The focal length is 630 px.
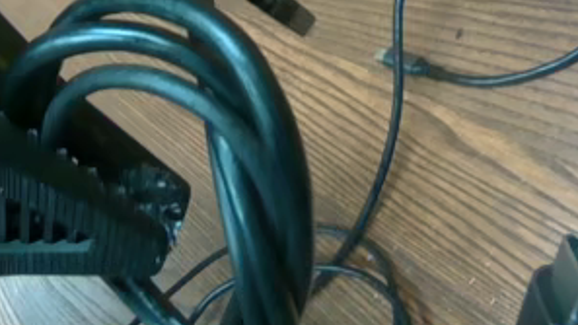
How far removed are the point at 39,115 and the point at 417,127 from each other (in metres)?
0.25

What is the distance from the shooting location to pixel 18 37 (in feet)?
0.41

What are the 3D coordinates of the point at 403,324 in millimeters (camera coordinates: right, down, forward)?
(52, 75, 296)

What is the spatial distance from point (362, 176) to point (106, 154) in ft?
0.76

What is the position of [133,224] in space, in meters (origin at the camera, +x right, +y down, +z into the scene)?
(-0.030, 0.012, 0.120)

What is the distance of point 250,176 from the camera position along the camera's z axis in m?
0.10

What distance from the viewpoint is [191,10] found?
0.298 ft

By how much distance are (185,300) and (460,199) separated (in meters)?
0.17

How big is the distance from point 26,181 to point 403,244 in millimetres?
232

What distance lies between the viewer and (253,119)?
9.3 cm

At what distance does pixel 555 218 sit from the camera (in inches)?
11.08

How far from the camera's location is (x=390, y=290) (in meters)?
0.31

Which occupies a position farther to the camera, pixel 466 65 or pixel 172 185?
pixel 466 65

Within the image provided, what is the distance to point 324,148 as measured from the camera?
0.36 metres

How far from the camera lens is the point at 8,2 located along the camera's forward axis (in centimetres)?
67.9

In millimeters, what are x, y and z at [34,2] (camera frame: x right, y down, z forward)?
(-267, -167, 642)

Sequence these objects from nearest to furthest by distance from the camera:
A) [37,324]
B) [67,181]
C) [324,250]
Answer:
[67,181] < [324,250] < [37,324]

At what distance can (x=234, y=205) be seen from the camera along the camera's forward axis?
97mm

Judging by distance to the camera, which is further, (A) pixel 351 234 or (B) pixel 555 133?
(A) pixel 351 234

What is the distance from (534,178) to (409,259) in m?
0.07

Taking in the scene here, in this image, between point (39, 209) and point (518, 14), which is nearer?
point (39, 209)

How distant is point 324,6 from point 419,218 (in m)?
0.16

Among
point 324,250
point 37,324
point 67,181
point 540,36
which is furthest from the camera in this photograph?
point 37,324
